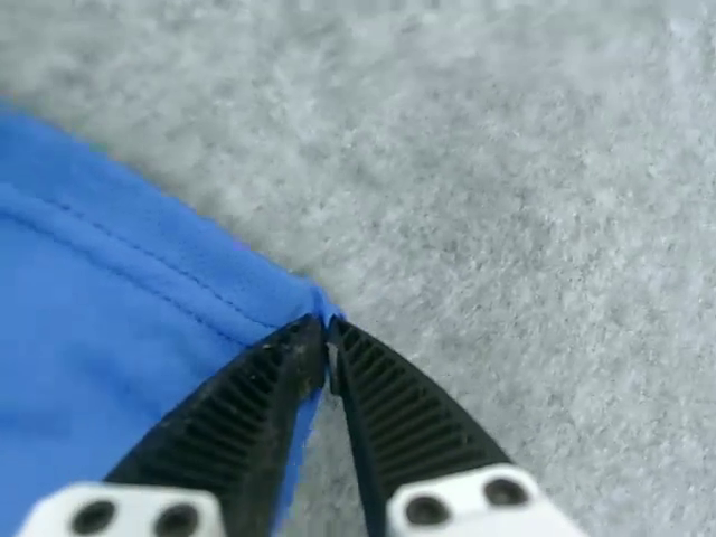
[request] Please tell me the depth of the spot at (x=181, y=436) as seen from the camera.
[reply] 9.0 centimeters.
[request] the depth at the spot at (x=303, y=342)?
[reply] 12.0 centimeters.
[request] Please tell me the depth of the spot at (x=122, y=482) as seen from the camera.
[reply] 8.1 centimeters.
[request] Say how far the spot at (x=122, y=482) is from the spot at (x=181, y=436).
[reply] 1.2 centimeters.
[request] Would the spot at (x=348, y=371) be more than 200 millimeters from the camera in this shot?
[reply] No.
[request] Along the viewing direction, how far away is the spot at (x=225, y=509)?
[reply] 7.7 centimeters.
